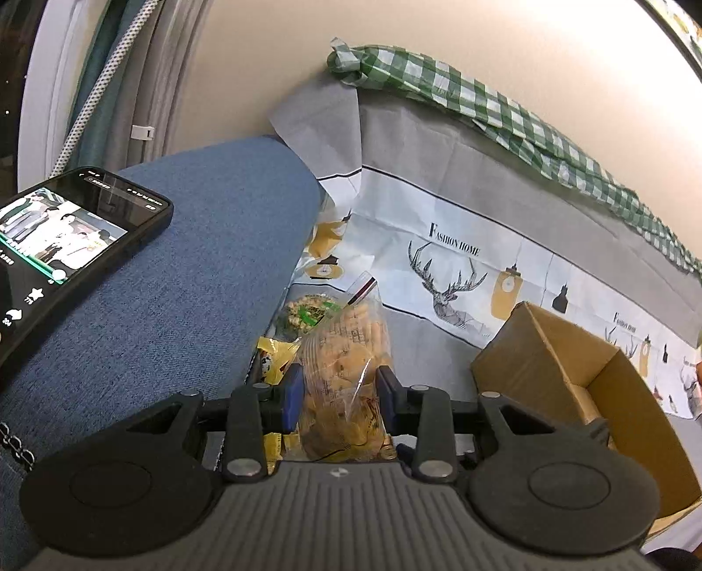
Say how far the blue cushion at 176,286 is from the open cardboard box at 588,395.
Options: 56 inches | 26 inches | 272 inches | 124 inches
26 inches
Calculate the distance from the surface at 437,543 to the surface at 552,286.
Options: 21 inches | 30 inches
30 inches
Order the open cardboard box at 588,395 and the green checked cloth at 483,101 by distance to the camera: which is closest?
Options: the green checked cloth | the open cardboard box
the open cardboard box
Tell me which of the surface at 322,209 and the surface at 104,210 sits nearer to the lens.
Options: the surface at 104,210 | the surface at 322,209
the surface at 104,210
In this picture, how far from the camera is the blue cushion at 176,286?
Options: 10 inches | 6 inches
6 inches
Given the surface at 474,490 and the surface at 552,286, return the one farther from the camera.
Options: the surface at 474,490 | the surface at 552,286
the surface at 552,286
What is the depth value of the surface at 500,353?
Options: 10 inches | 16 inches
16 inches
